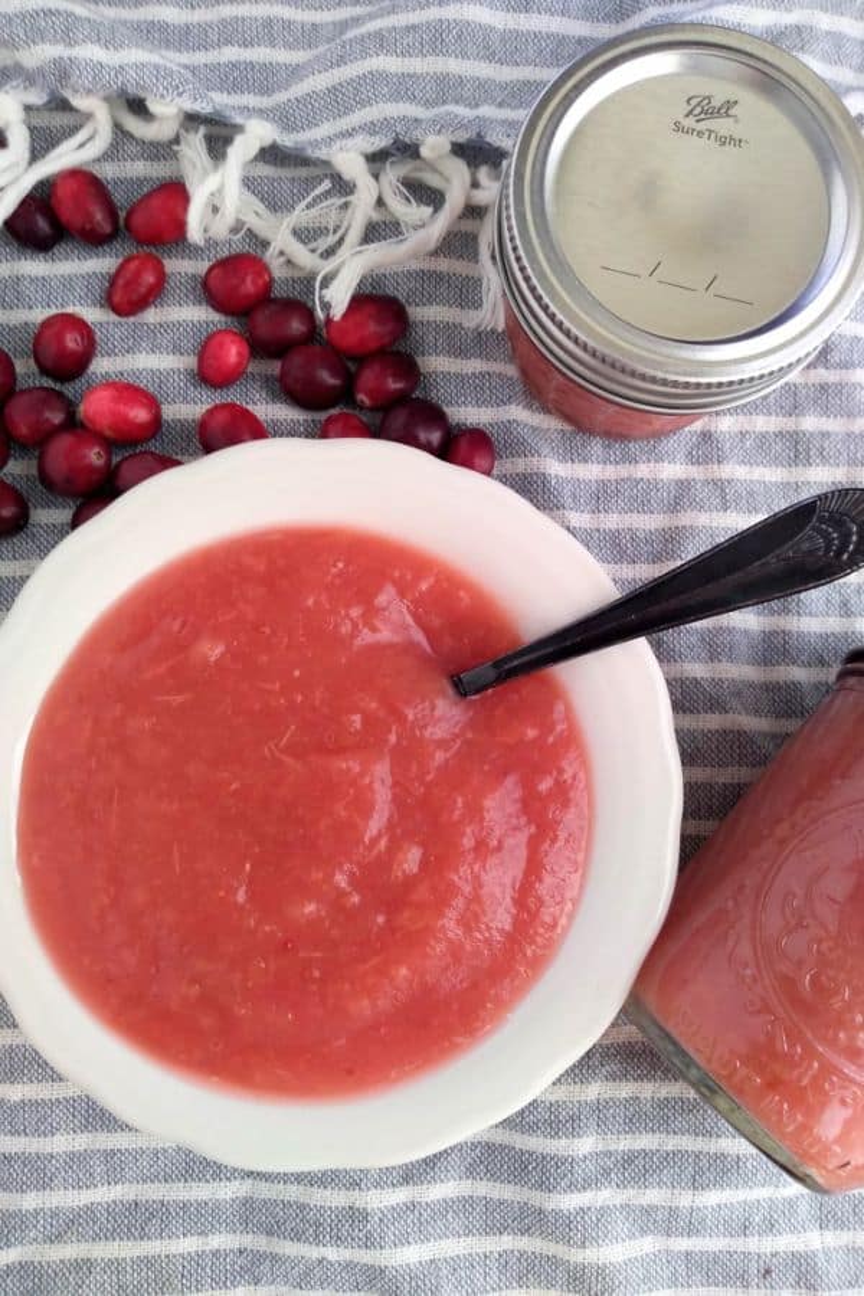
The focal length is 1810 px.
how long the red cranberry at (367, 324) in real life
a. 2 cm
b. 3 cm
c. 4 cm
a
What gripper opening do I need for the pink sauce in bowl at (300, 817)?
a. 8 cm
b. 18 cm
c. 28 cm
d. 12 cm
d
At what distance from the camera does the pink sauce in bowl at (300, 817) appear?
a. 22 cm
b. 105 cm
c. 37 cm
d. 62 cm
c
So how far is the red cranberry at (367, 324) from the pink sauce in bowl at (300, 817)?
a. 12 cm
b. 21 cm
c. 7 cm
a
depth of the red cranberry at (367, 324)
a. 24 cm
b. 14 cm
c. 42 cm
c
